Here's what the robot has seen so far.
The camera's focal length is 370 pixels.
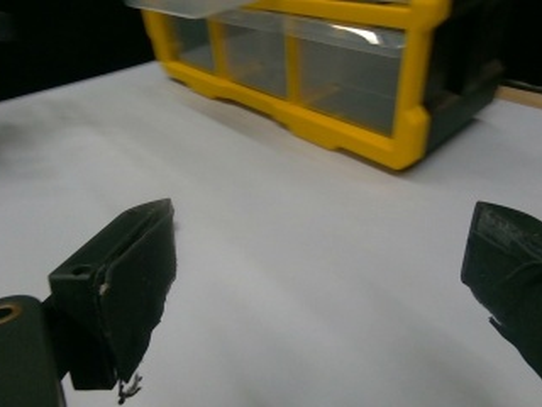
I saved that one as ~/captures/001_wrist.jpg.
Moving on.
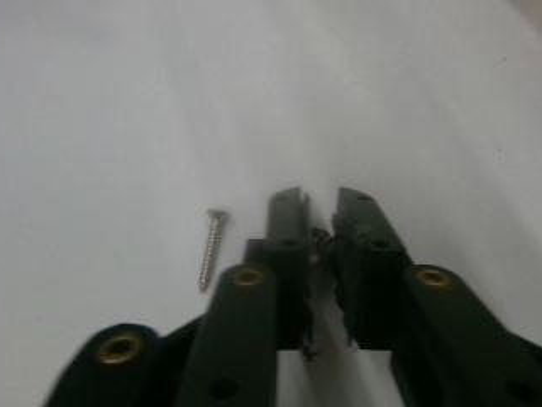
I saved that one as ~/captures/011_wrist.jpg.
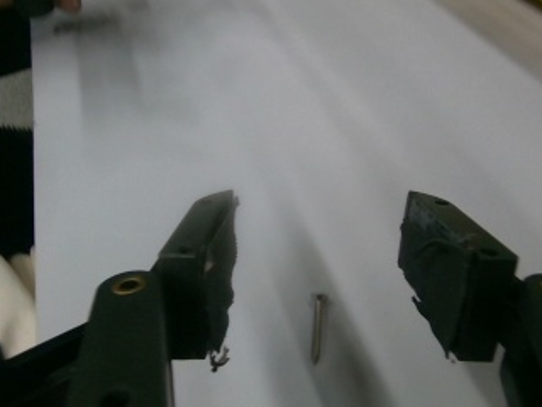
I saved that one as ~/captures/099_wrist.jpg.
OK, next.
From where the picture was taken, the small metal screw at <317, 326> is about 5 in away.
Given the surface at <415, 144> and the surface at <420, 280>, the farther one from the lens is the surface at <415, 144>.
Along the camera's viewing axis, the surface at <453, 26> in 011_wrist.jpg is 6 in out.
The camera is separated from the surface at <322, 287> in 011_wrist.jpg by 4 in.
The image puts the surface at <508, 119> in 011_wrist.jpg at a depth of 5 in.
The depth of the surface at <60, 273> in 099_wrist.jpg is 7 in.
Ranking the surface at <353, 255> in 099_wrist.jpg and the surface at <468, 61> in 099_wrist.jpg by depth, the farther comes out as the surface at <468, 61> in 099_wrist.jpg.
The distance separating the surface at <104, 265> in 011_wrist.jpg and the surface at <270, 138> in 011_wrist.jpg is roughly 3 in.
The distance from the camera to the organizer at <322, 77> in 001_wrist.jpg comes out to 12 in.
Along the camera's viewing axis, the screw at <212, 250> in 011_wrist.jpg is 4 in out.
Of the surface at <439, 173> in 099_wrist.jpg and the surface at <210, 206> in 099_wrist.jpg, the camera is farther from the surface at <439, 173> in 099_wrist.jpg.
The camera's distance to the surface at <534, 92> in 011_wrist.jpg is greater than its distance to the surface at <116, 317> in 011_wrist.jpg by 1 in.
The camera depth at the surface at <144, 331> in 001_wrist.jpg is 3 in.
